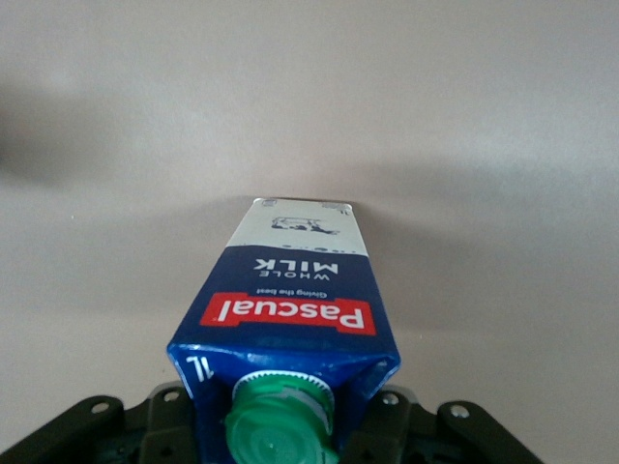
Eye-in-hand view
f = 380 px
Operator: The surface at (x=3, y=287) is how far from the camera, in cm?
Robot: 33.5 cm
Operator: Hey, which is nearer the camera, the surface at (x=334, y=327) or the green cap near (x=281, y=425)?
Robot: the green cap near (x=281, y=425)
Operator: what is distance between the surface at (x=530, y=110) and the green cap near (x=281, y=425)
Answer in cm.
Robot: 31.5 cm
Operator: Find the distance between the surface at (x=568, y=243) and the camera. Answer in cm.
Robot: 32.7 cm
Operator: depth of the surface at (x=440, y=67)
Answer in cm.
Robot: 29.7 cm
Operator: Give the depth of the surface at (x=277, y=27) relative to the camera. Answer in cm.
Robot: 29.1 cm
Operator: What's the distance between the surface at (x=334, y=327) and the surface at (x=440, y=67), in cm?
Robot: 25.7 cm
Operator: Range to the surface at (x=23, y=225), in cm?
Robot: 32.3 cm
